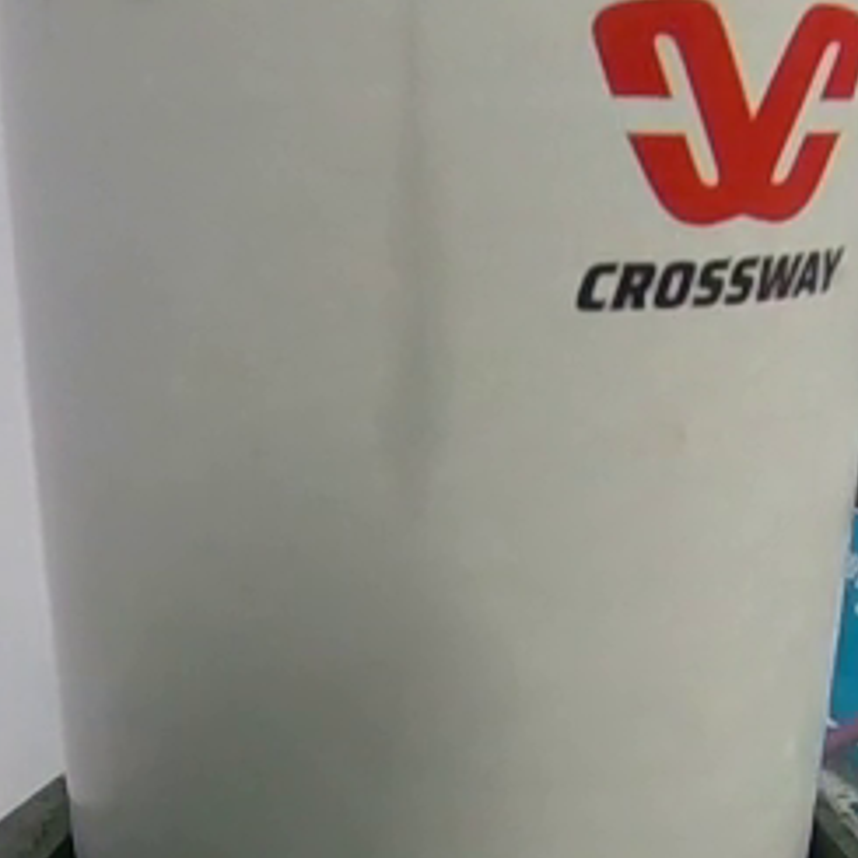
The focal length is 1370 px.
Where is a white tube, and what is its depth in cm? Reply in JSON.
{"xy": [464, 488], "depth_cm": 8.7}
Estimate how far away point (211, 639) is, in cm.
9.5
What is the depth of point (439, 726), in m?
0.093
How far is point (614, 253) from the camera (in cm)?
8.3
